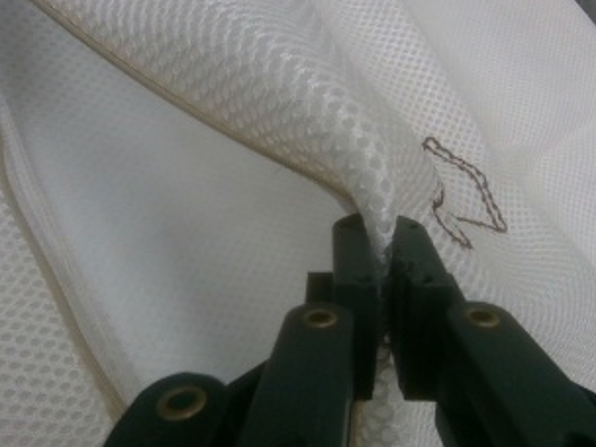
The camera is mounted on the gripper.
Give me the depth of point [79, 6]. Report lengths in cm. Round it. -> 14 centimetres from the camera.
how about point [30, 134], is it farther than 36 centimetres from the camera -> No
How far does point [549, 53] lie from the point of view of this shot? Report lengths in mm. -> Close to 294 millimetres.
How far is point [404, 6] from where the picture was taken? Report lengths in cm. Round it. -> Roughly 25 centimetres from the viewpoint.
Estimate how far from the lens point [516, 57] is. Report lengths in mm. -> 281 millimetres from the camera.
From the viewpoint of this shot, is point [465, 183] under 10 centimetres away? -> No
